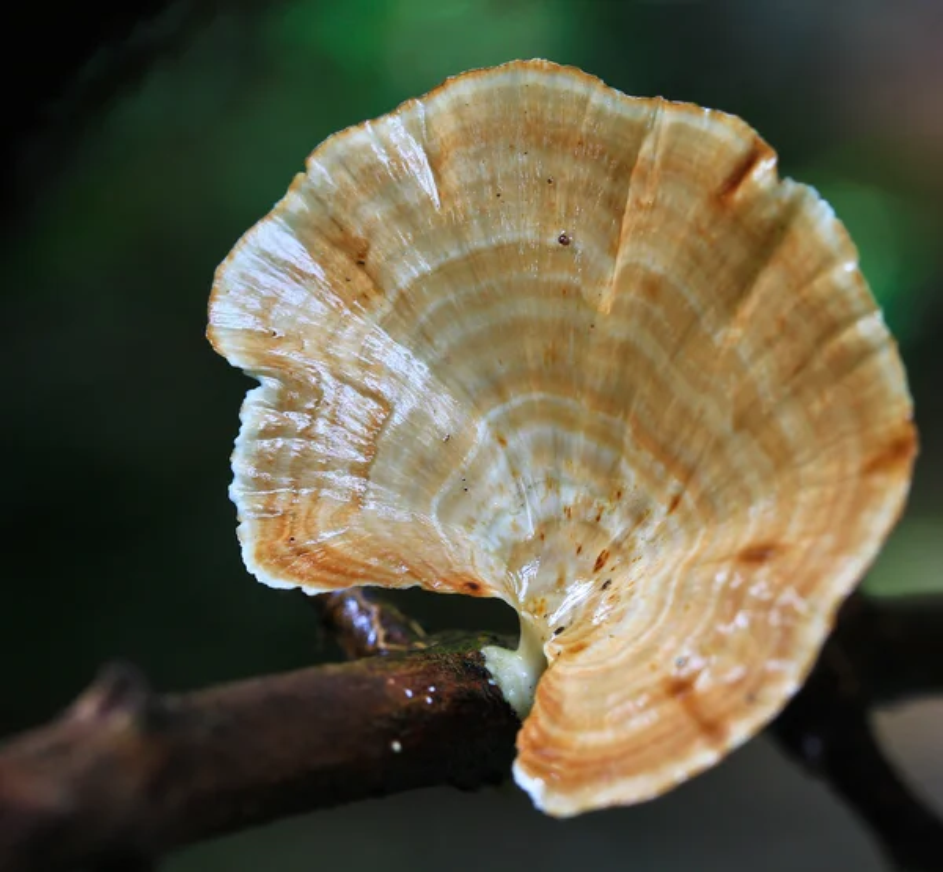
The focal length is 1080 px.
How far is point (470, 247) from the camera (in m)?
0.075
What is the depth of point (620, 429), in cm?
7.1
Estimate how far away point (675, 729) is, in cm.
5.7
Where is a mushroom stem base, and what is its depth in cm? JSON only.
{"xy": [517, 668], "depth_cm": 7.4}
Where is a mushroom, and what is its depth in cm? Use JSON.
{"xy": [574, 407], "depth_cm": 7.3}
